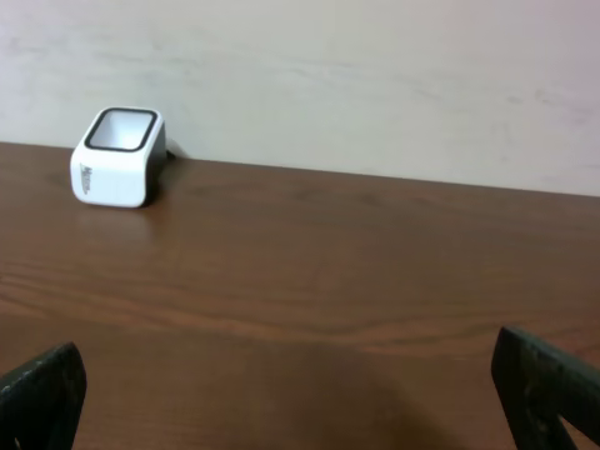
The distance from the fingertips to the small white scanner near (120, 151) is 0.426 m.
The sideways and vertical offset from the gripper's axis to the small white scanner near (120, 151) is 0.184 m left and 0.046 m down.
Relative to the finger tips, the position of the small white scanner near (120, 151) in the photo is higher.
